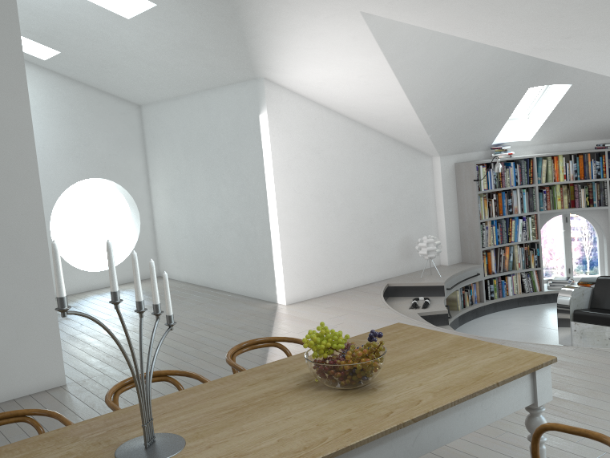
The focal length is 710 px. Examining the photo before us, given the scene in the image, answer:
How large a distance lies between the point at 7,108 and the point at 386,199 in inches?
194

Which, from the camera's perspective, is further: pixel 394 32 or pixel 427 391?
pixel 394 32

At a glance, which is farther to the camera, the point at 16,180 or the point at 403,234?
the point at 403,234

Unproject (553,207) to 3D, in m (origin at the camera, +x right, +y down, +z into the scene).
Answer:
(3.40, -0.30, 9.88)

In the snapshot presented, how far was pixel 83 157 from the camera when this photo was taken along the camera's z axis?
1010 cm

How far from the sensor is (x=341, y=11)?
5787mm

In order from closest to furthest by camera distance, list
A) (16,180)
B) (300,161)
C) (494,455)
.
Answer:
1. (494,455)
2. (16,180)
3. (300,161)

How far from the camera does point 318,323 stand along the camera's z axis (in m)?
7.31

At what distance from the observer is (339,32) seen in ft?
20.4

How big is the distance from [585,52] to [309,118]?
349cm

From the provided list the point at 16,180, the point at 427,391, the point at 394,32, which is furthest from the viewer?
the point at 394,32

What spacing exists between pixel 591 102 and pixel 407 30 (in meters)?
3.92

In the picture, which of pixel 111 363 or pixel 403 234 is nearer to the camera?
pixel 111 363

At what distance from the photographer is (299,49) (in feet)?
22.4

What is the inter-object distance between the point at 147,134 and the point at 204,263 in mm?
2283

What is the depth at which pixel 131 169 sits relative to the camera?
10.5 meters

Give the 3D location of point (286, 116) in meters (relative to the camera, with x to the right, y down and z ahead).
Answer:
(-0.21, -1.29, 8.13)

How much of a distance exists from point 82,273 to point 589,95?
725 centimetres

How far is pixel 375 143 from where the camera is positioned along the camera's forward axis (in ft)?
29.4

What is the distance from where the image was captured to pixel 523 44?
5.65 m

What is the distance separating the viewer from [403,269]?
9366 millimetres

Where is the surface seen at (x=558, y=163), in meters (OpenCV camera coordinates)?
(3.44, -0.90, 9.77)

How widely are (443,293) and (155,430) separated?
20.7 ft
